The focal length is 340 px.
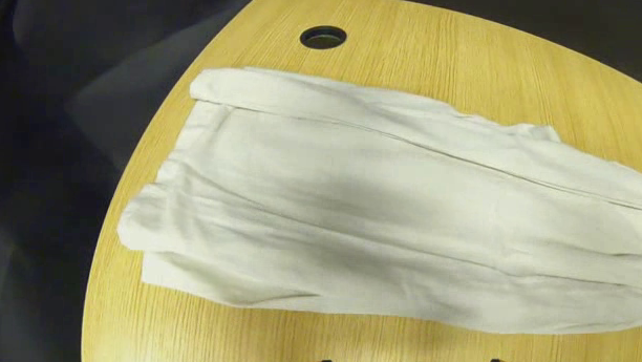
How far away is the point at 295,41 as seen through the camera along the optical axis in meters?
0.396

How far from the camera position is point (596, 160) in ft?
0.878

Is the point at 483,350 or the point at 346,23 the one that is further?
the point at 346,23

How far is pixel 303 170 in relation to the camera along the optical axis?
280 millimetres

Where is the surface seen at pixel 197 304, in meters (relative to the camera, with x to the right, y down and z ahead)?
(-0.105, 0.105, 0.242)

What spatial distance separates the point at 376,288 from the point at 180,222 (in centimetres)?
16.4

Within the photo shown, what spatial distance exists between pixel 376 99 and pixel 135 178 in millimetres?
251

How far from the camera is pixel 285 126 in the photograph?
30.0 centimetres

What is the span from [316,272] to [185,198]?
0.131 m

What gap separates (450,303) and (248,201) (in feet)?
0.600

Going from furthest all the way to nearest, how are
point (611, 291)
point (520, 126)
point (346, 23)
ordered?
point (346, 23) > point (520, 126) > point (611, 291)

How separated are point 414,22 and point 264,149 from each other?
312 mm

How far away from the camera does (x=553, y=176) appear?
26.2 centimetres

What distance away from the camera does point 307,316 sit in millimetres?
234

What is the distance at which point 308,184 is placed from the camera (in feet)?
0.900

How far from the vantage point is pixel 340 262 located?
238mm

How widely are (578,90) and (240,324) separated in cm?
52.3

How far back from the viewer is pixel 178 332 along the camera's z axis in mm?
232

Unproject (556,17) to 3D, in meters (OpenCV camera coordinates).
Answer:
(0.318, -0.304, 0.359)

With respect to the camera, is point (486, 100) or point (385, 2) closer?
point (486, 100)

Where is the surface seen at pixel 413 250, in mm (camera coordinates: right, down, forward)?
(71, 60, 245)

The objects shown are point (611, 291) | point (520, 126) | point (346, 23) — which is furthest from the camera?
point (346, 23)

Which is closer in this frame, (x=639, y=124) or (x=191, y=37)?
(x=639, y=124)
